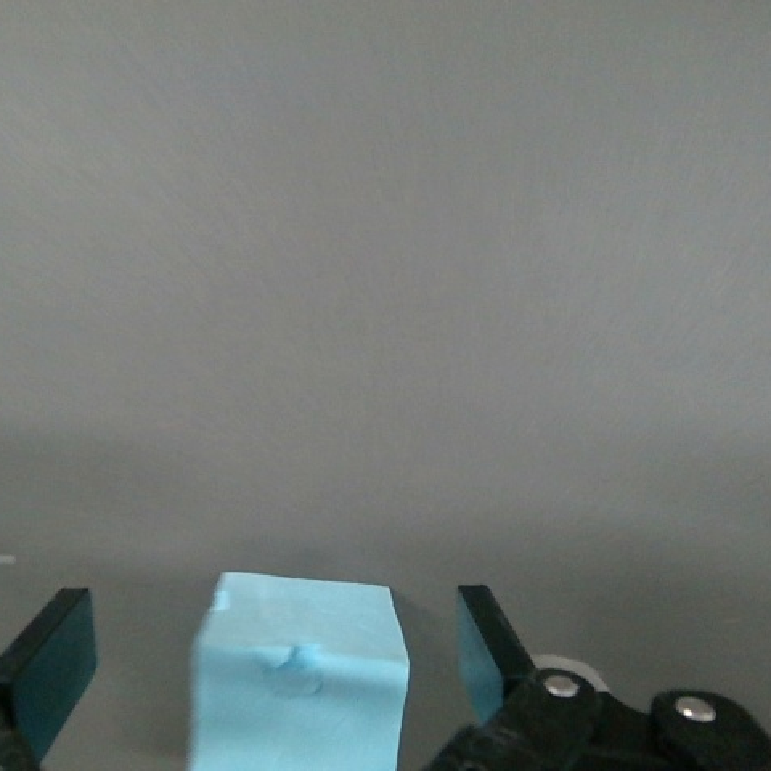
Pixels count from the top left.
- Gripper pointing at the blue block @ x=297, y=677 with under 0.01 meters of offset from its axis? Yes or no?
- No
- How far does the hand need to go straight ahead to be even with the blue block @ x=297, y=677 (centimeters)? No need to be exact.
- ~2 centimeters
